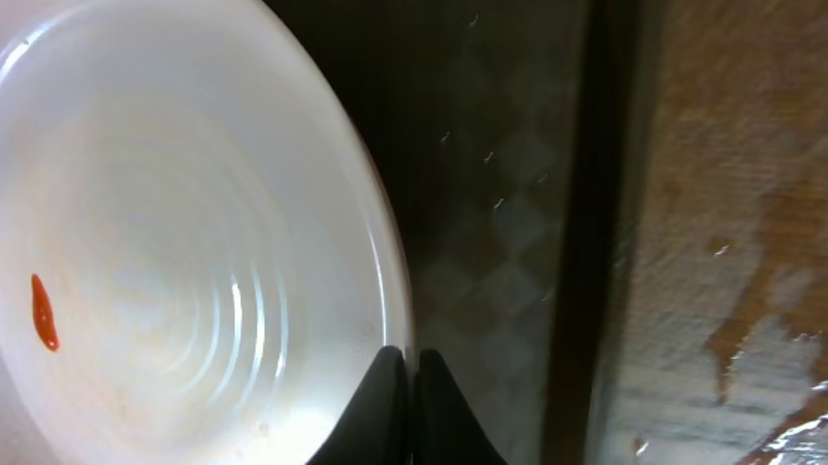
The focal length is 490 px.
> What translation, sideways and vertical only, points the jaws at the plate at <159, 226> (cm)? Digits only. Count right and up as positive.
(-7.3, 0.3)
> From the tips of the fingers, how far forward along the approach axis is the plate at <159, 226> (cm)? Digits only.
5.3
